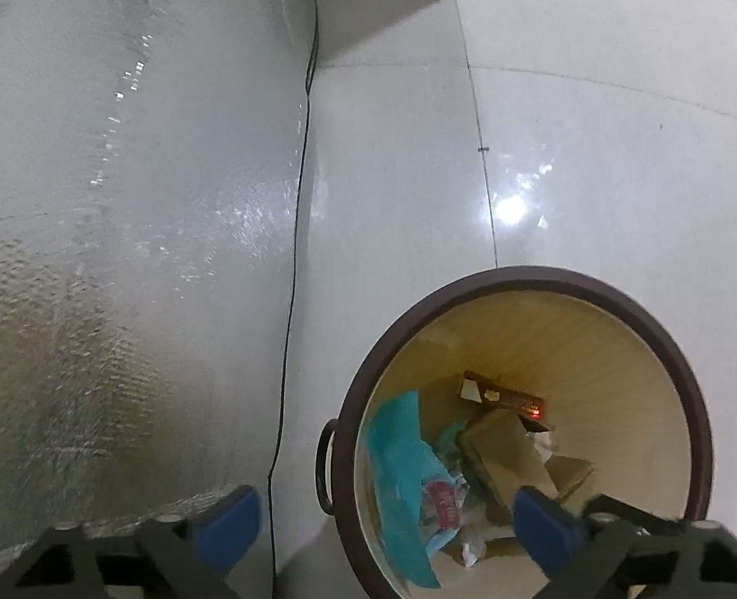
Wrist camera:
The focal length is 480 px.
Which object has the greater depth, the spot at (239,210) or the spot at (561,207)? Answer in a sentence.
=> The spot at (561,207) is farther.
depth from camera for the spot at (278,209)
Report lengths in centimetres. Answer in a sentence.
=> I'd estimate 47.8cm.
what is distance of the bin at (699,403) to the camera
Report lengths in centimetres. Answer in a sentence.
=> The bin at (699,403) sits about 26.5cm away.
What distance separates the spot at (202,91) from the camera in centimetres? Tell me briefly.
=> Around 27.8cm.
Which is the more faraway one, the spot at (566,30) or the spot at (321,352)? Tell me briefly.
=> The spot at (566,30), I'd say.
